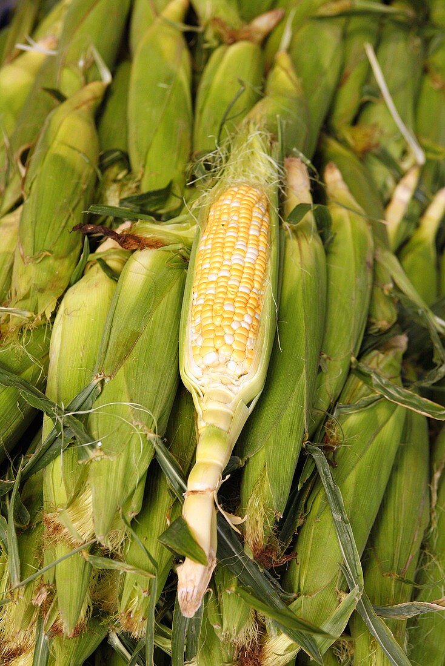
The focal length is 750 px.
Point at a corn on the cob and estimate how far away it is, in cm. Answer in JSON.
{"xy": [227, 333], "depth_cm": 41.6}
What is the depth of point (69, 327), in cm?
45.0
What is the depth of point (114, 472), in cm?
39.8
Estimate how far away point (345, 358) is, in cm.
49.9
